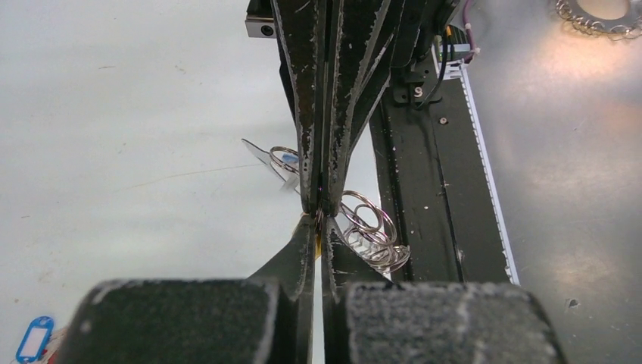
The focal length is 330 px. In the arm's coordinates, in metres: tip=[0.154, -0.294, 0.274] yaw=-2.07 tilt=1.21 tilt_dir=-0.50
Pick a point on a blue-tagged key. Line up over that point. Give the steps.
Blue-tagged key: pixel (41, 326)
Spot straight below the gripper: (319, 224)
Gap right in the picture ≈ -0.330 m
Gap up in the picture ≈ -0.061 m
Picture right, in the arm's axes = (cos(yaw), sin(yaw)) = (cos(-2.07), sin(-2.07)) = (-0.479, -0.878)
Picture up, in the arm's axes = (-sin(yaw), cos(yaw)) = (0.878, -0.479)
Move = gap right × picture right + gap up × picture up = -0.330 × (-0.479, -0.878) + (-0.061) × (0.878, -0.479) = (0.105, 0.319) m
Target = tip + move = (0.154, -0.294) + (0.105, 0.319) = (0.259, 0.025) m
Distance to move = √(0.105² + 0.319²) = 0.336 m
Lined up already (within 0.02 m)? 0.336 ≥ 0.02, so no
